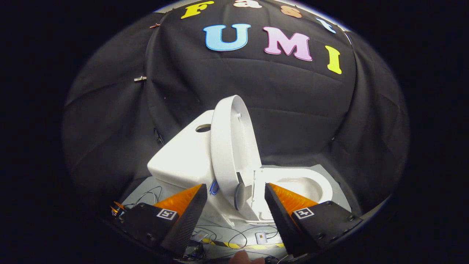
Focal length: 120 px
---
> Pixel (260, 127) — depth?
88.0 cm
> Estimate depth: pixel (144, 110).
71.0 cm
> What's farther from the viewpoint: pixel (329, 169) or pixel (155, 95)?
pixel (329, 169)
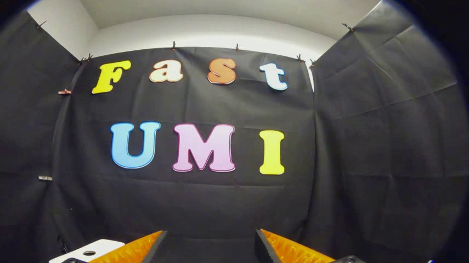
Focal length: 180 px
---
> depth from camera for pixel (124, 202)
79.7 cm
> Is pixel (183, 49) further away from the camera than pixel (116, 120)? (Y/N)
Y
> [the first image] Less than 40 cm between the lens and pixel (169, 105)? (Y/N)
N
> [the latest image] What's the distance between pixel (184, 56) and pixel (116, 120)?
73.8 cm
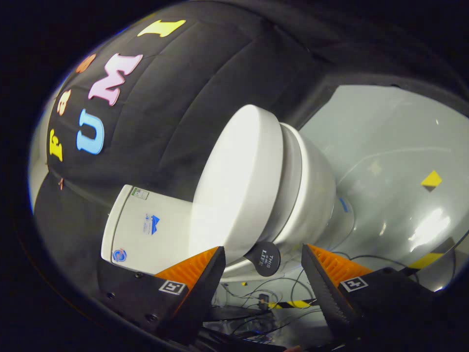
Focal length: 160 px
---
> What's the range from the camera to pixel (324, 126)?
62.9 cm
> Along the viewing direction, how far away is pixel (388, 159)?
32.5 cm
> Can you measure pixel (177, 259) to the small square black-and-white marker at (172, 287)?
42.0 cm
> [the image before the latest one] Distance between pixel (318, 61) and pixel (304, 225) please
143.6 cm
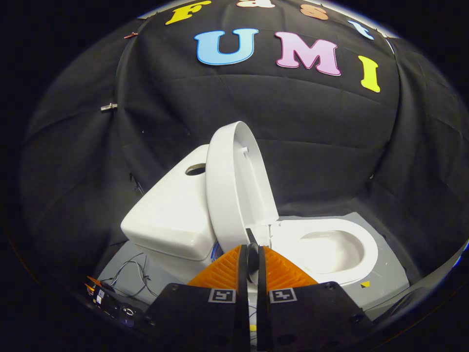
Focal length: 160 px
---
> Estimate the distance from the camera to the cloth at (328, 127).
71.3 cm
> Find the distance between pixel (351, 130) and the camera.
70.3 cm
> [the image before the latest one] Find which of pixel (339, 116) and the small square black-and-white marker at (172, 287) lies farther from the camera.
pixel (339, 116)
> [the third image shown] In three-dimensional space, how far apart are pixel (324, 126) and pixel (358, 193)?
41.0 cm
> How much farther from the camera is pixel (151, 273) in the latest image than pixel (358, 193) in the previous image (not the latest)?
8.4 cm
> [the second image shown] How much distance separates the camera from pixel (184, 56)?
124.4 cm
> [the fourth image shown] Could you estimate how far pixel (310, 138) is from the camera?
75.7 cm
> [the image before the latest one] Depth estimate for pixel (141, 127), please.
72.5 cm
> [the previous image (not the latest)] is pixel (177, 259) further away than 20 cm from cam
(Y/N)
Y
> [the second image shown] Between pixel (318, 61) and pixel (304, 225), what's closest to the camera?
pixel (304, 225)
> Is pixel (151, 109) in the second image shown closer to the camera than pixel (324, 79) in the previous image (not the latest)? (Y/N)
N
